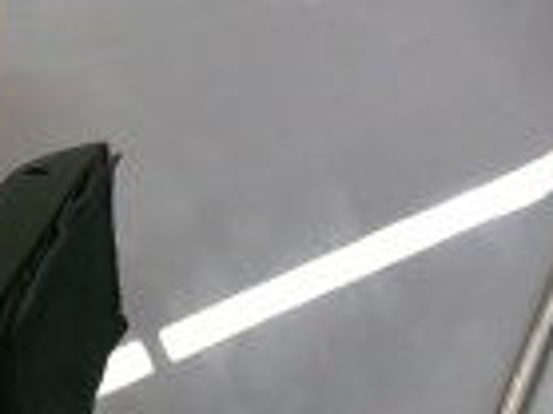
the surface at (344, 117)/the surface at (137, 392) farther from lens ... the surface at (344, 117)
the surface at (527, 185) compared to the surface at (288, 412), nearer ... the surface at (288, 412)
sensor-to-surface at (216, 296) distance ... 17 centimeters
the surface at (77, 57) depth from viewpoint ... 19 centimeters
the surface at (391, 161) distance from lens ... 18 centimeters
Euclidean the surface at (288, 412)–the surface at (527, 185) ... 7 centimeters
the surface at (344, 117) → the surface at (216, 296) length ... 5 centimeters
